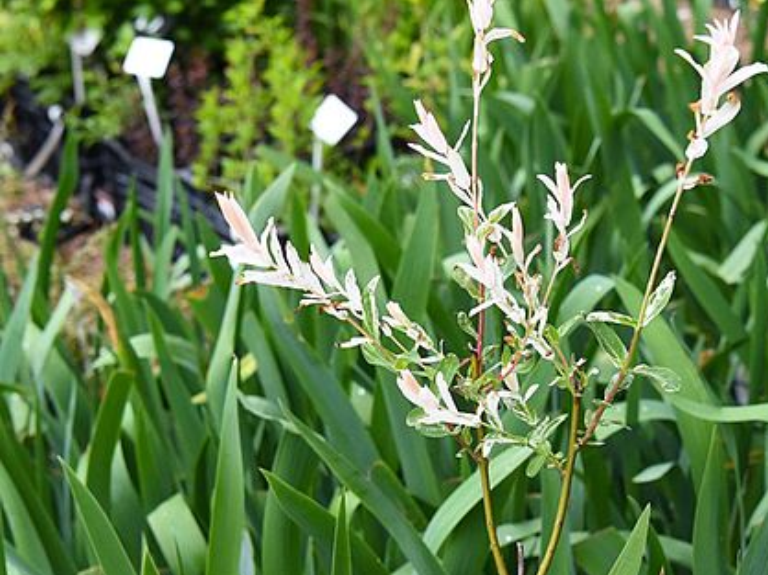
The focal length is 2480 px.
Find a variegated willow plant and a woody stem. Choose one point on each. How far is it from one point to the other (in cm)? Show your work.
Variegated willow plant: at (506, 307), depth ≈ 128.5 cm
Woody stem: at (642, 315), depth ≈ 132.1 cm
Gap across the image ≈ 7.2 cm
Depth gap = 132.1 − 128.5 = 3.6 cm
Distance = √(gap across the image² + depth gap²) = √(7.2² + 3.6²) = 8.0 cm
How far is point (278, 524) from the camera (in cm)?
171.3
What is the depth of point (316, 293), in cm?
130.2
